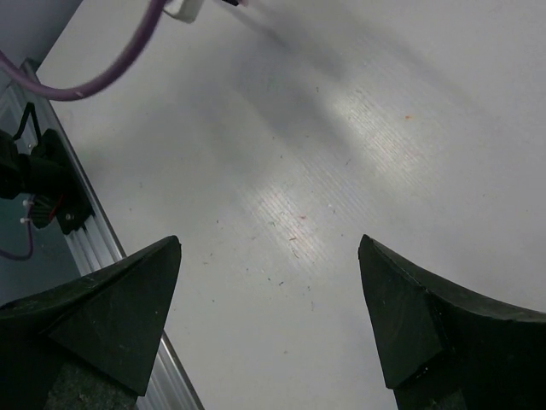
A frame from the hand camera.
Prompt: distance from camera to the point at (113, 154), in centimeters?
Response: roughly 53.2cm

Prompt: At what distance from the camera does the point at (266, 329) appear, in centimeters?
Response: roughly 38.4cm

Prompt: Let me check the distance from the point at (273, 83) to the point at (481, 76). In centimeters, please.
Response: roughly 22.4cm

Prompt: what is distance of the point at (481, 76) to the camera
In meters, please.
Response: roughly 0.313m

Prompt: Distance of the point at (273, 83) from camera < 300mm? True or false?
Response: false

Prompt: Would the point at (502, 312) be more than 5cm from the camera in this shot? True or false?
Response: true

